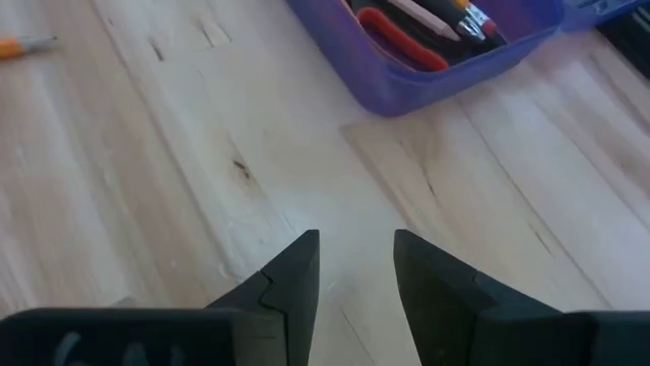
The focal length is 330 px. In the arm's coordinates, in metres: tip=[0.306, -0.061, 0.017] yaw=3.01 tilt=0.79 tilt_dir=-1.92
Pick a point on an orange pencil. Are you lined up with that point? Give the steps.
Orange pencil: pixel (23, 46)
Where the gripper would land if lowered vertically: (334, 260)
Offset right in the image ≈ -0.143 m
Offset up in the image ≈ 0.089 m
Image right, in the arm's axes = (cos(yaw), sin(yaw)) = (cos(3.01), sin(3.01)) = (-0.991, 0.131)
Image up, in the arm's axes = (-sin(yaw), cos(yaw)) = (-0.131, -0.991)
Move = offset right × image right + offset up × image up = -0.143 × (-0.991, 0.131) + 0.089 × (-0.131, -0.991) = (0.130, -0.107) m
New position = tip + move = (0.306, -0.061) + (0.130, -0.107) = (0.436, -0.168) m
Distance to move = √(0.130² + (-0.107)²) = 0.168 m
Lined up (within 0.02 m)? 0.168 ≥ 0.02, so no
